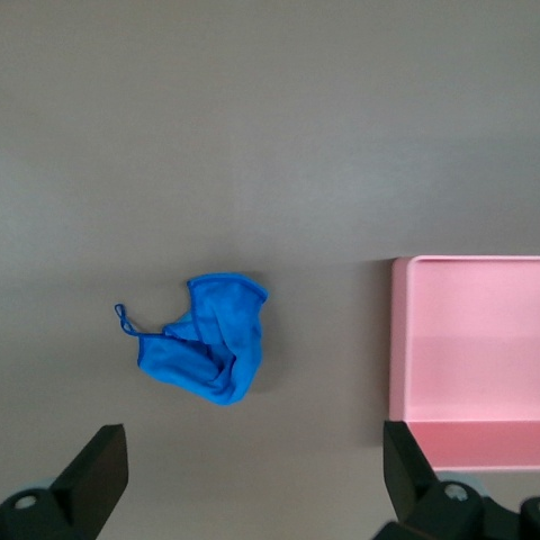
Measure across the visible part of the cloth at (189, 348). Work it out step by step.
Actual span ~ 16.8 cm
Edges: (139, 366), (260, 325)
Span in pixels = sqrt((260 - 139)**2 + (366 - 325)**2) = 128 px
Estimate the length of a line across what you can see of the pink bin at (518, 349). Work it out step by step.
Actual span ~ 25.3 cm
Edges: (515, 257), (515, 468)
Span in pixels = 468 - 257 = 211 px
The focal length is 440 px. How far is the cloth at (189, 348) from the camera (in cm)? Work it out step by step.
Depth = focal length * actual span / span in pixels = 440 * 16.8 / 128 = 57.8 cm
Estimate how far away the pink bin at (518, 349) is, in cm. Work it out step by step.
Depth = focal length * actual span / span in pixels = 440 * 25.3 / 211 = 52.8 cm
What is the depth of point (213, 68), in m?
0.533
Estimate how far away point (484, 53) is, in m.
0.530
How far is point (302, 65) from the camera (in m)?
0.532
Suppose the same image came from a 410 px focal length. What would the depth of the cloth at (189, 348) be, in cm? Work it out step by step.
Depth = focal length * actual span / span in pixels = 410 * 16.8 / 128 = 53.8 cm
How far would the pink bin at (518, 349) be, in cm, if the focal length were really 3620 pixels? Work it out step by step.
Depth = focal length * actual span / span in pixels = 3620 * 25.3 / 211 = 434.1 cm
